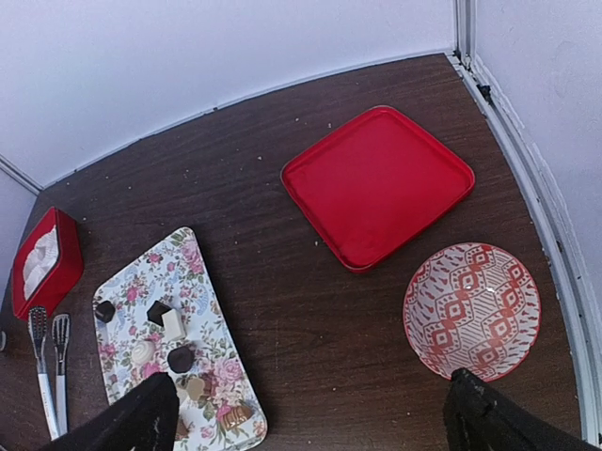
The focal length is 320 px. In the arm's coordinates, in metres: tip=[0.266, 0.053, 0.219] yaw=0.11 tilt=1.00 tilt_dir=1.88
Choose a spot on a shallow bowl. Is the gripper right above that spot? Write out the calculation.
Shallow bowl: pixel (472, 310)
Going straight down, the gripper lands at: (378, 395)
Gap right in the picture ≈ 0.092 m
Gap up in the picture ≈ 0.060 m
Picture right, in the arm's axes = (cos(yaw), sin(yaw)) = (cos(0.11), sin(0.11)) = (0.994, 0.110)
Picture up, in the arm's axes = (-sin(yaw), cos(yaw)) = (-0.110, 0.994)
Move = gap right * picture right + gap up * picture up = 0.092 * (0.994, 0.110) + 0.060 * (-0.110, 0.994) = (0.085, 0.070) m
New position = tip + move = (0.266, 0.053) + (0.085, 0.070) = (0.351, 0.123) m
Length of the move = sqrt(0.085^2 + 0.070^2) = 0.110 m
Lined up (within 0.02 m)? 0.110 >= 0.02, so no
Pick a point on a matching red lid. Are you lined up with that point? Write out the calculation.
Matching red lid: pixel (376, 183)
Going straight down, the gripper lands at: (378, 395)
Gap right in the picture ≈ 0.024 m
Gap up in the picture ≈ 0.237 m
Picture right, in the arm's axes = (cos(yaw), sin(yaw)) = (cos(0.11), sin(0.11)) = (0.994, 0.110)
Picture up, in the arm's axes = (-sin(yaw), cos(yaw)) = (-0.110, 0.994)
Move = gap right * picture right + gap up * picture up = 0.024 * (0.994, 0.110) + 0.237 * (-0.110, 0.994) = (-0.002, 0.238) m
New position = tip + move = (0.266, 0.053) + (-0.002, 0.238) = (0.264, 0.291) m
Length of the move = sqrt((-0.002)^2 + 0.238^2) = 0.238 m
Lined up (within 0.02 m)? 0.238 >= 0.02, so no
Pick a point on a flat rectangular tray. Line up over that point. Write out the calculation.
Flat rectangular tray: pixel (202, 281)
Going straight down, the gripper lands at: (378, 395)
Gap right in the picture ≈ -0.202 m
Gap up in the picture ≈ 0.140 m
Picture right, in the arm's axes = (cos(yaw), sin(yaw)) = (cos(0.11), sin(0.11)) = (0.994, 0.110)
Picture up, in the arm's axes = (-sin(yaw), cos(yaw)) = (-0.110, 0.994)
Move = gap right * picture right + gap up * picture up = -0.202 * (0.994, 0.110) + 0.140 * (-0.110, 0.994) = (-0.216, 0.117) m
New position = tip + move = (0.266, 0.053) + (-0.216, 0.117) = (0.050, 0.170) m
Length of the move = sqrt((-0.216)^2 + 0.117^2) = 0.246 m
Lined up before the move (within 0.02 m)? 0.246 >= 0.02, so no
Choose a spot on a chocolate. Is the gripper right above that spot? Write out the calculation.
Chocolate: pixel (181, 358)
Going straight down, the gripper lands at: (378, 395)
Gap right in the picture ≈ -0.210 m
Gap up in the picture ≈ 0.039 m
Picture right, in the arm's axes = (cos(yaw), sin(yaw)) = (cos(0.11), sin(0.11)) = (0.994, 0.110)
Picture up, in the arm's axes = (-sin(yaw), cos(yaw)) = (-0.110, 0.994)
Move = gap right * picture right + gap up * picture up = -0.210 * (0.994, 0.110) + 0.039 * (-0.110, 0.994) = (-0.213, 0.016) m
New position = tip + move = (0.266, 0.053) + (-0.213, 0.016) = (0.053, 0.069) m
Length of the move = sqrt((-0.213)^2 + 0.016^2) = 0.214 m
Lined up (within 0.02 m)? 0.214 >= 0.02, so no
